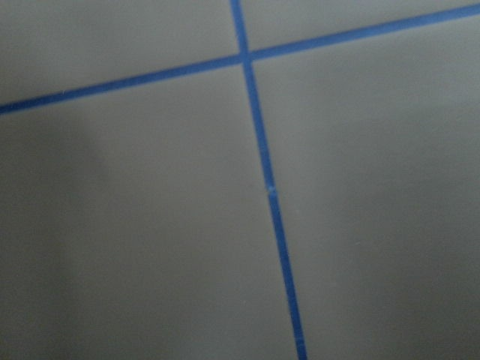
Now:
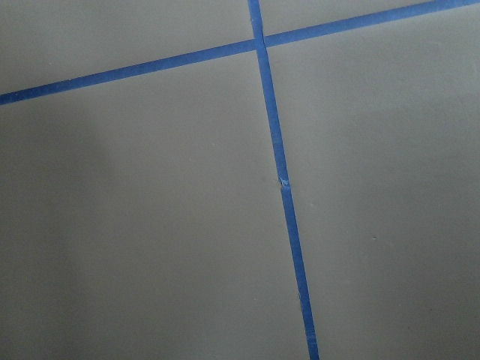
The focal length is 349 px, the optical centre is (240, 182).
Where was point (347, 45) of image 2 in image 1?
[329, 58]
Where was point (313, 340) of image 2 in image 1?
[301, 341]
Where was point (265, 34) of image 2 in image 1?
[250, 50]
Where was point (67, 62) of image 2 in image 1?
[61, 76]
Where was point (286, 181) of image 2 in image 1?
[273, 188]
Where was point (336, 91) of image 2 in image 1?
[319, 102]
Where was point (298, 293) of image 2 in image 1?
[286, 296]
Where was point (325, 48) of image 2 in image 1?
[308, 61]
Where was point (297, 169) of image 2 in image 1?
[283, 176]
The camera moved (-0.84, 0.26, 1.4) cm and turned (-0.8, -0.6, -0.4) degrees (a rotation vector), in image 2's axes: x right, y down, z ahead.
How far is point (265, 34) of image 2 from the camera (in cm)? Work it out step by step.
Same point in image 1: (250, 50)
Lens distortion: small
Corrected for the turn = (250, 50) rotated by (0.8, 0.6, 0.4) degrees = (255, 44)
Shift in x = 255 - 265 = -10 px
Pixels from centre = 255 - 240 = 15 px
Depth = (focal length × move right - pixels from centre × move ahead) / shift = (349 × (-0.84) - 15 × 1.4) / (-10) = (-293.16 - 21) / (-10) = -314.16 / (-10) = 31.4 cm
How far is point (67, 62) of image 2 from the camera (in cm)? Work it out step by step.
Same point in image 1: (61, 76)
Lens distortion: small
Corrected for the turn = (61, 76) rotated by (0.8, 0.6, 0.4) degrees = (66, 70)
Shift in y = 70 - 62 = 8 px, too small to triangulate
Depth by eye ≈ 33.6 cm
